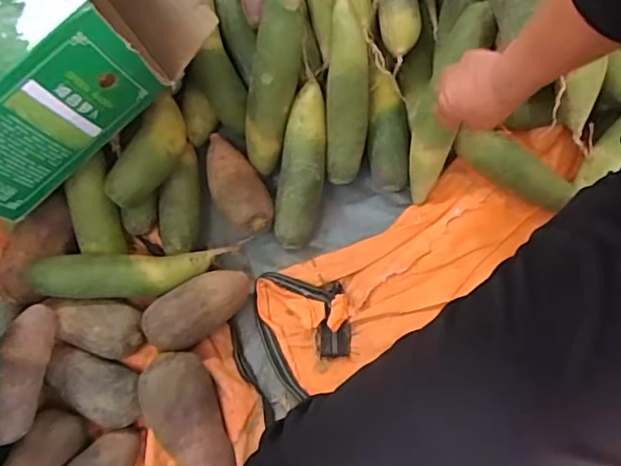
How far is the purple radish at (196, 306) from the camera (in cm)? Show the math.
Opposite edges: (146, 339), (251, 279)
Physical span ~ 15.4 cm
Span in the image = sqrt((251 - 146)**2 + (339 - 279)**2) = 121 px
Focal length ~ 540 px
Depth = focal length * physical span / span in the image = 540 * 15.4 / 121 = 68.7 cm
